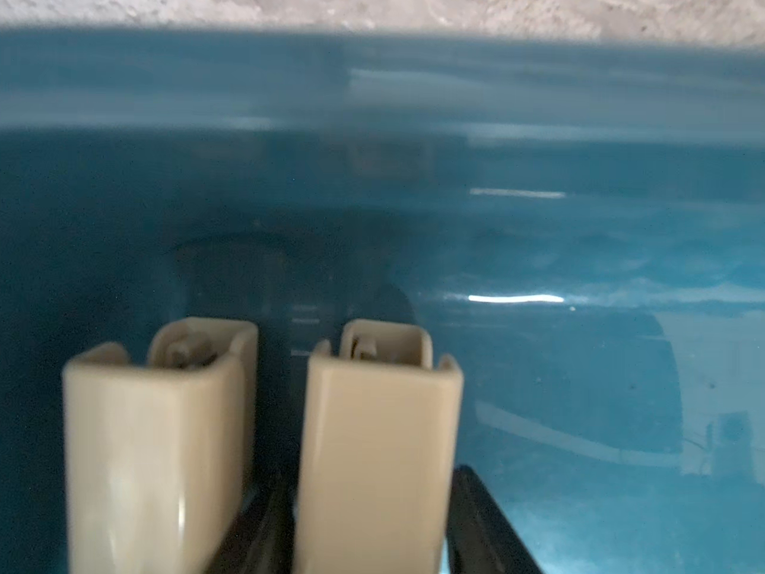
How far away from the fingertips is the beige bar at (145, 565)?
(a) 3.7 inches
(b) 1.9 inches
b
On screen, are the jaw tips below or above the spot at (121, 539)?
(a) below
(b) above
b
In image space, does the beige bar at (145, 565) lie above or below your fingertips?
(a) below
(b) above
a
